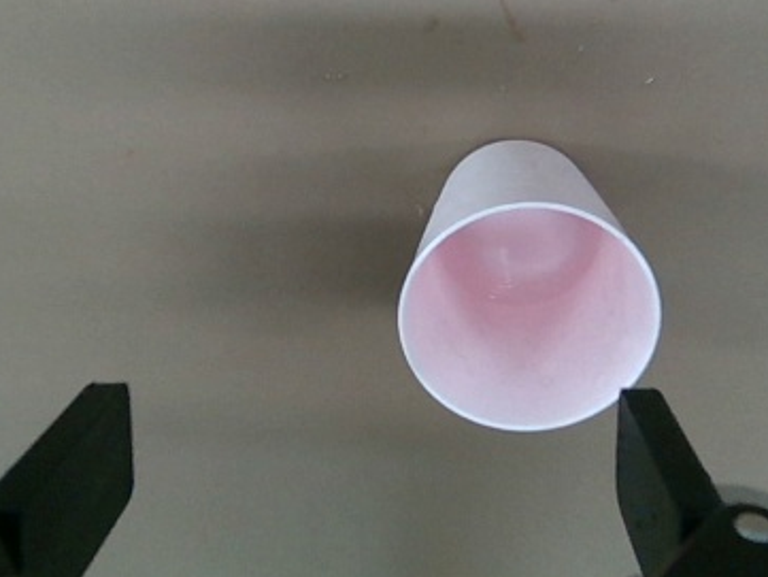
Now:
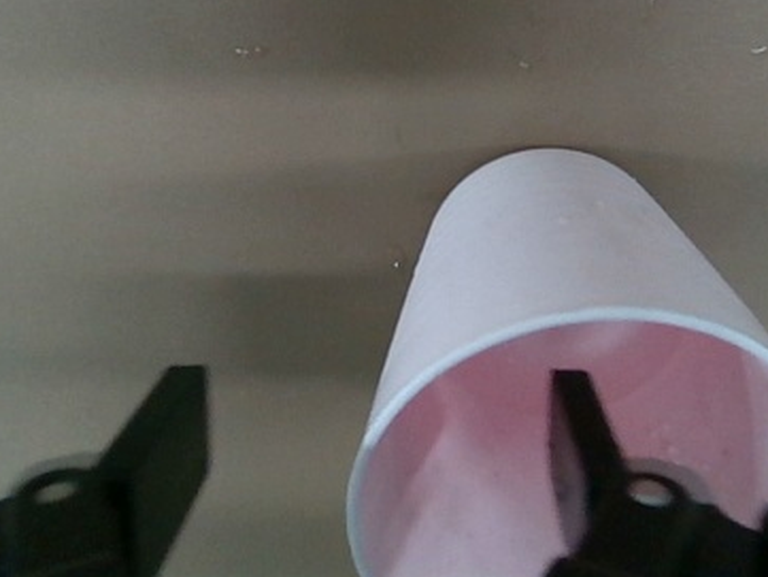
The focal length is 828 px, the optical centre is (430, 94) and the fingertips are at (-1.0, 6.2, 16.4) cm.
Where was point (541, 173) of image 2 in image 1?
[509, 151]
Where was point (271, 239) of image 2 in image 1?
[343, 195]
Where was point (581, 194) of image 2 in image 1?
[530, 160]
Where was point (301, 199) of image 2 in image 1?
[363, 169]
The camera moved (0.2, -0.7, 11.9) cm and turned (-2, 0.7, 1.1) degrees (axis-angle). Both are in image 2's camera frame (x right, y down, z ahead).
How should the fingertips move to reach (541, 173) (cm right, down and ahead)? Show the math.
In image 1: (509, 151)
Lens distortion: small
Without the rotation = (509, 151) rotated by (2, -0.7, -1.1) degrees = (499, 121)
Disparity in y = 121 − 173 = -52 px
Pixels from centre = 121 − 94 = 27 px
Depth = (focal length × move down − pixels from centre × move ahead) ÷ disparity = (828 × (-0.7) − 27 × 11.9) ÷ (-52) = (-579.6 − 321.3) ÷ (-52) = -900.9 ÷ (-52) = 17.3 cm
Right of the camera = (x − centre x) × depth ÷ focal length = (541 − 430) × 17.3 ÷ 828 = 2.3 cm
Down from the camera = (y − centre y) × depth ÷ focal length = (173 − 94) × 17.3 ÷ 828 = 1.7 cm
From the fingertips = (right, down, depth) − fingertips = (2.3, 1.7, 17.3) − (-1.0, 6.2, 16.4) = (3.3, -4.5, 0.9) cm
Would the fingertips close on that exact spot? no
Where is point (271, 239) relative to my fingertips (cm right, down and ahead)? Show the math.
In image 1: (343, 195)
Lens distortion: small
Without the rotation = (343, 195) rotated by (2, -0.7, -1.1) degrees = (335, 168)
Disparity in y = 168 − 239 = -71 px
Pixels from centre = 168 − 94 = 74 px
Depth = (focal length × move down − pixels from centre × move ahead) ÷ disparity = (828 × (-0.7) − 74 × 11.9) ÷ (-71) = (-579.6 − 880.6) ÷ (-71) = -1460.2 ÷ (-71) = 20.6 cm
Right of the camera = (x − centre x) × depth ÷ focal length = (271 − 430) × 20.6 ÷ 828 = -4.0 cm
Down from the camera = (y − centre y) × depth ÷ focal length = (239 − 94) × 20.6 ÷ 828 = 3.6 cm
From the fingertips = (right, down, depth) − fingertips = (-4.0, 3.6, 20.6) − (-1.0, 6.2, 16.4) = (-3.0, -2.6, 4.2) cm
Would the fingertips close on that exact spot? no
